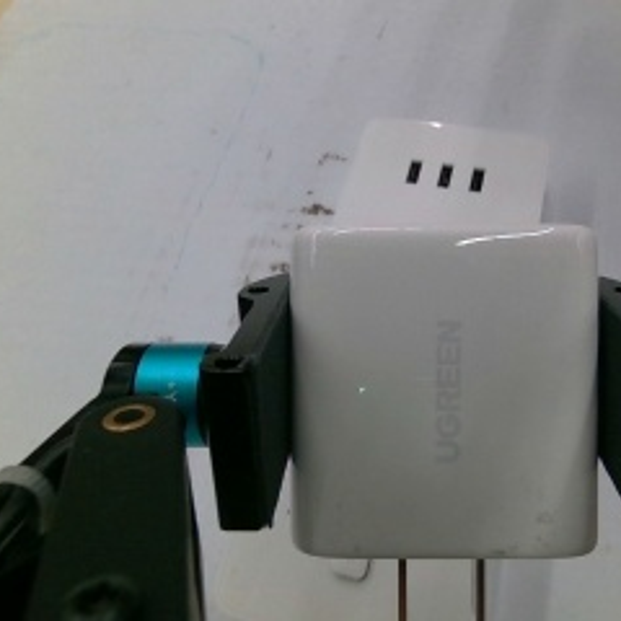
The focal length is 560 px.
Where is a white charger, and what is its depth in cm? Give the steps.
Pixel: (443, 288)
Edge pixels: (296, 340), (596, 340)
Size in pixels = 596 - 296 = 300 px
Real size ≈ 5.0 cm
Depth = focal length * real size / size in pixels = 560 * 5.0 / 300 = 9.3 cm
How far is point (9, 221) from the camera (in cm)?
30.0
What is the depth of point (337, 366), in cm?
9.3
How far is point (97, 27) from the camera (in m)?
0.362
